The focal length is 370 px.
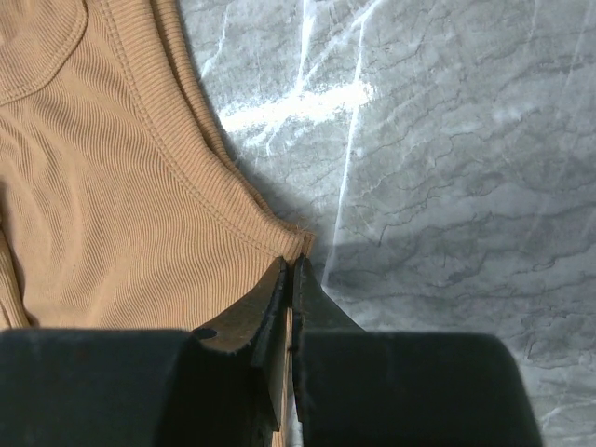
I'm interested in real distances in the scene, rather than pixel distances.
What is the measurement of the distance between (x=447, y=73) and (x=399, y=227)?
0.053 metres

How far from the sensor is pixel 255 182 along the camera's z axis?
14.8 centimetres

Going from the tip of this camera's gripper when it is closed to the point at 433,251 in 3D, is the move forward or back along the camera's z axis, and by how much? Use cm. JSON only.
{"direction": "back", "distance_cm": 2.0}

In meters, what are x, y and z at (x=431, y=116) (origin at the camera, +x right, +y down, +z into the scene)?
(0.040, -0.033, 0.116)

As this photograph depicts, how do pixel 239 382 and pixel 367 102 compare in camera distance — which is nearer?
pixel 239 382

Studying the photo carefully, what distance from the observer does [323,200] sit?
0.455 ft

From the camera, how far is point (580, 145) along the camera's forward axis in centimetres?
10.4

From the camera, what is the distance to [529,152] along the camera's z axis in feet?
0.358

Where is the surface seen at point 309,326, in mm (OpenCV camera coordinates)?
(1, 23, 81)

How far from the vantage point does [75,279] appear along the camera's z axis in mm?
203

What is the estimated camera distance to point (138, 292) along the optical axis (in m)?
0.184

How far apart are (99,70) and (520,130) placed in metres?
0.163

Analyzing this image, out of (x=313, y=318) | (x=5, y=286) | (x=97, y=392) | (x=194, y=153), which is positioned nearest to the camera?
(x=97, y=392)

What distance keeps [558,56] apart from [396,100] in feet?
0.147

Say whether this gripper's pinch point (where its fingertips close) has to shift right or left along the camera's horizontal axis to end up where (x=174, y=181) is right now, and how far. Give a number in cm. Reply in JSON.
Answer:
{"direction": "left", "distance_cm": 5.1}

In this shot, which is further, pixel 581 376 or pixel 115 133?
pixel 115 133

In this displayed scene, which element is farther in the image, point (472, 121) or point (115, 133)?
point (115, 133)

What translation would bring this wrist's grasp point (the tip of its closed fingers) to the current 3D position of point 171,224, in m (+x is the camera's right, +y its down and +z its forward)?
(-0.055, -0.017, 0.016)

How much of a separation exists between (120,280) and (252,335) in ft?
0.467

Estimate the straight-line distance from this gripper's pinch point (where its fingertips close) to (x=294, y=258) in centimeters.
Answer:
0.6

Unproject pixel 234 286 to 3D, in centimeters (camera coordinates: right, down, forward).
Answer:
(-3.2, 2.9, 16.5)

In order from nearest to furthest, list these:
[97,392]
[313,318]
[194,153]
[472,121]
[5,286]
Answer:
[97,392]
[313,318]
[472,121]
[194,153]
[5,286]

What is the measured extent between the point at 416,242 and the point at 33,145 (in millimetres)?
195

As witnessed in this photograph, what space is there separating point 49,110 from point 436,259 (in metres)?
0.187

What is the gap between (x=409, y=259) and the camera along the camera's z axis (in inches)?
5.24

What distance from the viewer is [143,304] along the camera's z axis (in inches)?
7.34

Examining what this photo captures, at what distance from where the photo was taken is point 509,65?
0.104m
